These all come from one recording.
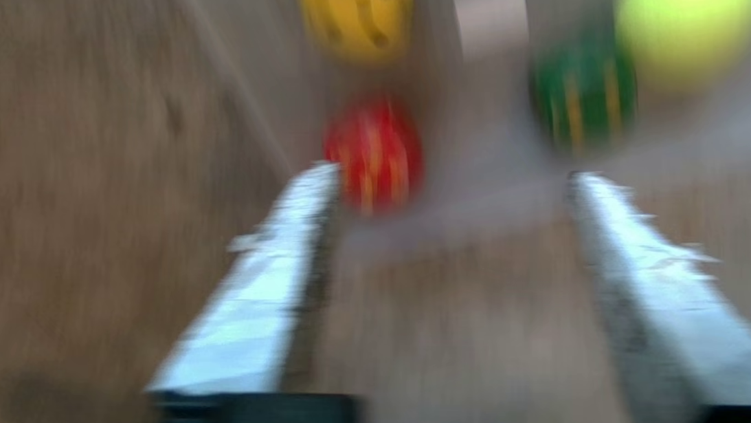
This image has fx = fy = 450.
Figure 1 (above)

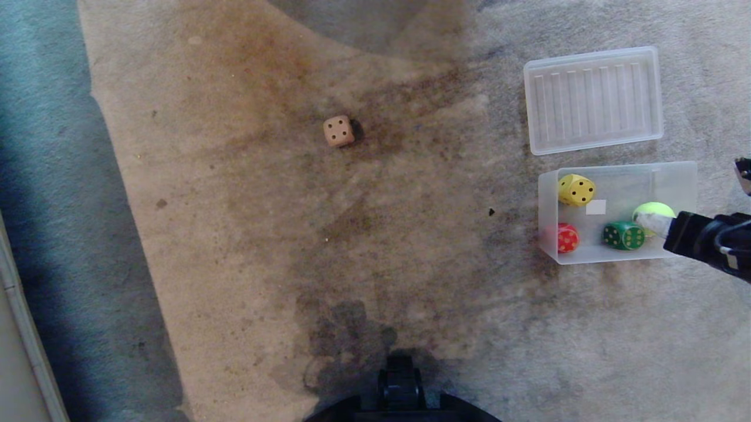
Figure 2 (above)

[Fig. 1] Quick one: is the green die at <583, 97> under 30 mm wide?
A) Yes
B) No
B)
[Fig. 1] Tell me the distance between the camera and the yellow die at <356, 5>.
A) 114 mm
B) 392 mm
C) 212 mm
C)
